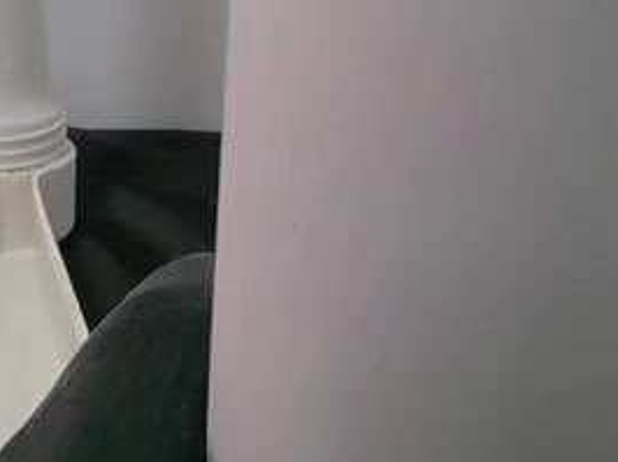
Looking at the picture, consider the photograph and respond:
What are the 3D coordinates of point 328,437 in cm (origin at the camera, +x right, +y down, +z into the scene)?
(0.1, 1.2, 5.5)

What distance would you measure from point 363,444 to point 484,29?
0.025 m

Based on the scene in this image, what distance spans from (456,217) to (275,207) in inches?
0.43

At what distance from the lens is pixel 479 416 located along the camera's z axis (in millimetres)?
53

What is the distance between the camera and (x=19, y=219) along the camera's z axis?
391 mm

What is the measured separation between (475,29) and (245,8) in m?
0.015

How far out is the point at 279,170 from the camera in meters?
0.056

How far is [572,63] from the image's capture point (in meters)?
0.052

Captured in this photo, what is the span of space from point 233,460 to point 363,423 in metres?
0.011

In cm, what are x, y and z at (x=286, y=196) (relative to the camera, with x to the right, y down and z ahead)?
(-0.1, -0.2, 5.6)

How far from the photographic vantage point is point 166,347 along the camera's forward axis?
68 mm

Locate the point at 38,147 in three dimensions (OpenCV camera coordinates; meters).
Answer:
(-0.112, -0.034, 0.390)

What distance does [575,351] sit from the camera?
0.173ft

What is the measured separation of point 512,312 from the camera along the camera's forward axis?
5.3 cm

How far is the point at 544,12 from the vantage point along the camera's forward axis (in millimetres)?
52

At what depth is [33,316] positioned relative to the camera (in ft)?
1.188
